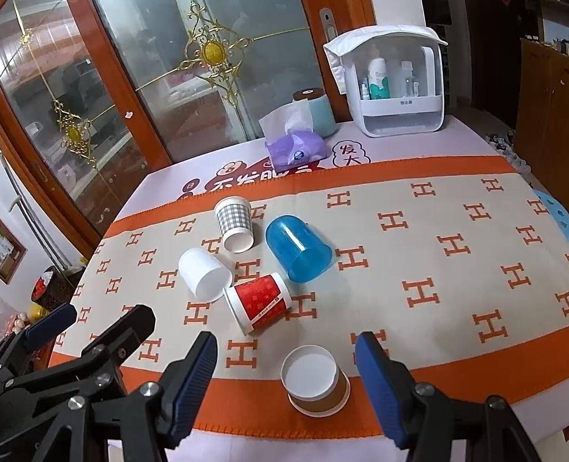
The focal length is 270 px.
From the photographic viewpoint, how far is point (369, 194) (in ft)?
1.65

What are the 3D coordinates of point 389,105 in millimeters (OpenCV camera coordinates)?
(258, -322, 580)

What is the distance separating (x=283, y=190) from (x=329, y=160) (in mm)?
148

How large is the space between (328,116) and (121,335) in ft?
2.38

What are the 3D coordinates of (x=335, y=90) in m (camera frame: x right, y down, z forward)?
(0.155, -0.441, 0.741)

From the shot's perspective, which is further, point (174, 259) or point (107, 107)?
point (107, 107)

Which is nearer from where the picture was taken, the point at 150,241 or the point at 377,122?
the point at 150,241

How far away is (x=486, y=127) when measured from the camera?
200.4cm

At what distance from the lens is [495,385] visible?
0.669 feet

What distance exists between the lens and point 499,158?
497mm

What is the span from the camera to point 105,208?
1.40 meters

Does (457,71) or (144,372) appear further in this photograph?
(457,71)

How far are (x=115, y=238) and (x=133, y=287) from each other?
0.27 meters

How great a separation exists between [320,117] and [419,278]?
1.682ft

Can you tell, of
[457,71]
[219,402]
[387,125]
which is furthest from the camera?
[457,71]

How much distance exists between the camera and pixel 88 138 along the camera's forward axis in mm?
873

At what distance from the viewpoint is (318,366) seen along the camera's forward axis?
222mm

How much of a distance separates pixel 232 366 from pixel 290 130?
0.53m

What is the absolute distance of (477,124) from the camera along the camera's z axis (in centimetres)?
205.7

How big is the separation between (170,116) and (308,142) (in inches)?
21.34

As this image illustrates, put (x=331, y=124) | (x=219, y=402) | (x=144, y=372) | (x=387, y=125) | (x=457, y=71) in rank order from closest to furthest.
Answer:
(x=219, y=402), (x=144, y=372), (x=387, y=125), (x=331, y=124), (x=457, y=71)

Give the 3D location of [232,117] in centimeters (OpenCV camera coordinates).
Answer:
(-17.5, -39.4, 84.7)

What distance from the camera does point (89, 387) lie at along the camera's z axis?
71mm
